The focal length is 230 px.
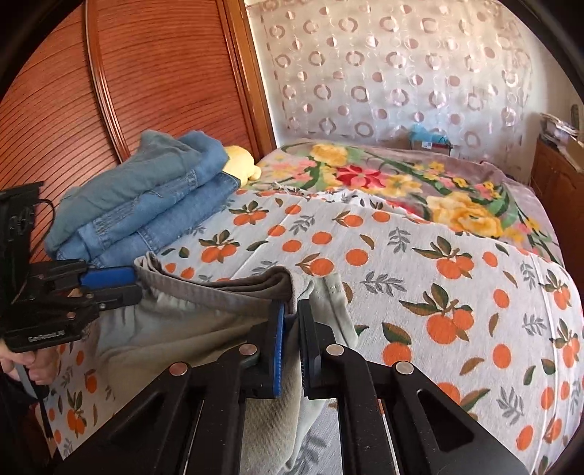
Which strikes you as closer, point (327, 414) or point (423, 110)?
point (327, 414)

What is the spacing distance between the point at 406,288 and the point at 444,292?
3.4 cm

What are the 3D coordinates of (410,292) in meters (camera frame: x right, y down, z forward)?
(0.095, 0.035, 0.160)

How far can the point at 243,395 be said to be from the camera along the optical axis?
0.199 ft

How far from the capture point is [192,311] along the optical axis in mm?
155

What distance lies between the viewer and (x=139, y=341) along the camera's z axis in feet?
0.47

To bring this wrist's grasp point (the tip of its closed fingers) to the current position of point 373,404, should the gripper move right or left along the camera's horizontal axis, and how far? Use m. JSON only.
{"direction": "right", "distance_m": 0.022}

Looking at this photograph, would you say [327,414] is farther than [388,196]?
No

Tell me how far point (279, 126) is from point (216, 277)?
6.995 ft

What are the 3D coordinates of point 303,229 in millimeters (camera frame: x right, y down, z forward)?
(13, -19, 243)

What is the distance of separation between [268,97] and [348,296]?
2.19 m

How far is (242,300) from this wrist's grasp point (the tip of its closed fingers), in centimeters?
3.6

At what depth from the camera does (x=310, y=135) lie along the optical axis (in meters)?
1.89

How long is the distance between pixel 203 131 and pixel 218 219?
2.566 ft

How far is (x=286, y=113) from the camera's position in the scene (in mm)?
1845

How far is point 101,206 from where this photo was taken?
0.17 metres

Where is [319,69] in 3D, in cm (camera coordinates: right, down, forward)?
(23.1, -144.0, 142.0)

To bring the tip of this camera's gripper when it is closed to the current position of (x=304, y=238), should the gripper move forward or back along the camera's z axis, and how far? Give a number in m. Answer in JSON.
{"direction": "forward", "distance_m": 0.102}

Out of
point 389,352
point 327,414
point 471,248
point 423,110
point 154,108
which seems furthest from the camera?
point 423,110

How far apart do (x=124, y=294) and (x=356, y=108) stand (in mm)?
1919

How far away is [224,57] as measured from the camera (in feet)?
2.56

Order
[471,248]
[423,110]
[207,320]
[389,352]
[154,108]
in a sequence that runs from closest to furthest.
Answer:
[389,352] → [207,320] → [471,248] → [154,108] → [423,110]

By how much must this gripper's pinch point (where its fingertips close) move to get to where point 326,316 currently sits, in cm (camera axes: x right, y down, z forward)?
(2.1, 0.6, 0.4)

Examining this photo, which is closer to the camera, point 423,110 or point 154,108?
point 154,108

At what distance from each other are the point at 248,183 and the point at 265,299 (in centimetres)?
75.1

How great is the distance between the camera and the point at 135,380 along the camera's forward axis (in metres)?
0.12

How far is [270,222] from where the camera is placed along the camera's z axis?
263mm
